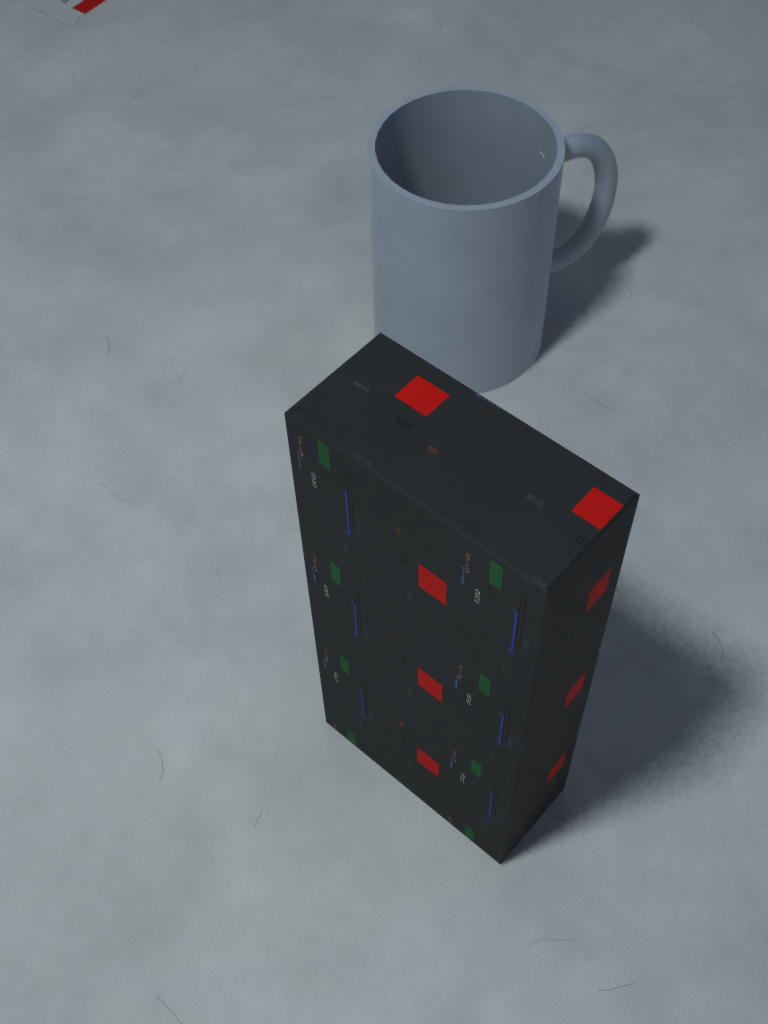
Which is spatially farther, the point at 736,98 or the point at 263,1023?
the point at 736,98

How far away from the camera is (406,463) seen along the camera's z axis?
0.28 meters

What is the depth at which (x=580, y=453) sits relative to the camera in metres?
0.51

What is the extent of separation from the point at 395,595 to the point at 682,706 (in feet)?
0.55

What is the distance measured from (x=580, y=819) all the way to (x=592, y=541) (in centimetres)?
17.6

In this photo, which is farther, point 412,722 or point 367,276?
point 367,276

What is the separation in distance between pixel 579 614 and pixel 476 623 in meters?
0.03

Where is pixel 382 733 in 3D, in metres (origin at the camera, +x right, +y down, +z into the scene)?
(-0.001, 0.074, 0.401)

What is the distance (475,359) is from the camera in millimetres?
510

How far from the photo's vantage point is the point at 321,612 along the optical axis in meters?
0.37

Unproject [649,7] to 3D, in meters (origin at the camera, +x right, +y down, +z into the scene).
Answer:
(0.156, -0.296, 0.701)

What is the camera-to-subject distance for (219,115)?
2.131ft

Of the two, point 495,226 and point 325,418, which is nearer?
point 325,418

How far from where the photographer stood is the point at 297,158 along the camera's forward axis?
0.63 m

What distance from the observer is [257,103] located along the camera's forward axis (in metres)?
0.66

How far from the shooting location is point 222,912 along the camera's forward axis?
39.8 cm

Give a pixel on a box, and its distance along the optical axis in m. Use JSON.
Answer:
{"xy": [453, 585], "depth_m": 0.292}

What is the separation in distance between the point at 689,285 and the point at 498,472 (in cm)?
32.2
